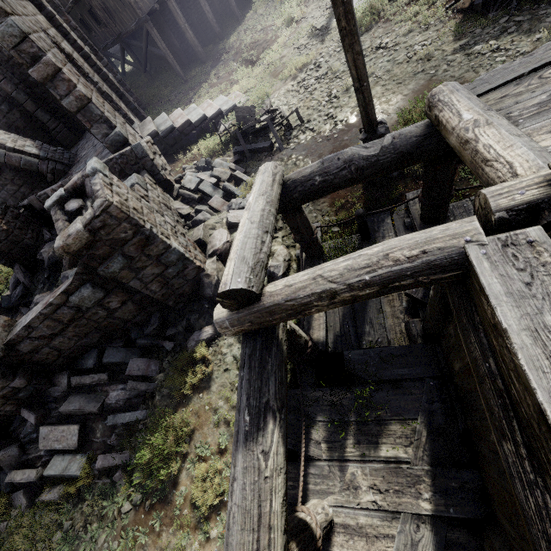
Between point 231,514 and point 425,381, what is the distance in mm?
3095

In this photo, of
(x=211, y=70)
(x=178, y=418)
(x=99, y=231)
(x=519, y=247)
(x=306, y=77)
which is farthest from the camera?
(x=211, y=70)

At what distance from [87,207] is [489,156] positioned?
6002 millimetres

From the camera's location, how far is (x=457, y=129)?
2590mm

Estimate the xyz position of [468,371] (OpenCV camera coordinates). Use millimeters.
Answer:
(1880, 934, 2680)

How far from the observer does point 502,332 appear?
1.45 m

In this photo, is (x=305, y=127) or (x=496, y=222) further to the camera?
(x=305, y=127)

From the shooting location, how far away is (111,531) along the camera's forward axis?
16.1 ft

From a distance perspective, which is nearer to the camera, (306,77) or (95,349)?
(95,349)

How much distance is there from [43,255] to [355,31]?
961 cm

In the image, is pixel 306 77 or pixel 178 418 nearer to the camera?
pixel 178 418

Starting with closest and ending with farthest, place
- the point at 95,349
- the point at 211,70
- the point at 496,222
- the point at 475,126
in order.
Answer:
the point at 496,222 < the point at 475,126 < the point at 95,349 < the point at 211,70

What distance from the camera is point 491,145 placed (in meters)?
2.15

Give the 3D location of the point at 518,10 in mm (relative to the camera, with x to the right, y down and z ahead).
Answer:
(6556, -7136, 7426)

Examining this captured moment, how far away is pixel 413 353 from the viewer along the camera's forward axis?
14.0ft

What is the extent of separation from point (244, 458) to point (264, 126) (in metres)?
11.2

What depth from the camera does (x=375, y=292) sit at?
2.13 m

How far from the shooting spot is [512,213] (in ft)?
5.50

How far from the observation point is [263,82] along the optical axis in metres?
13.0

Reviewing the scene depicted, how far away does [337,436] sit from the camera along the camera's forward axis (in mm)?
4215

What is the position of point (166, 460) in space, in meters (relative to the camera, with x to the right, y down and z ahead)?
(-2.07, 3.51, 5.24)

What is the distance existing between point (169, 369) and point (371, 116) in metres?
6.98

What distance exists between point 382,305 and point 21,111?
24.4 m
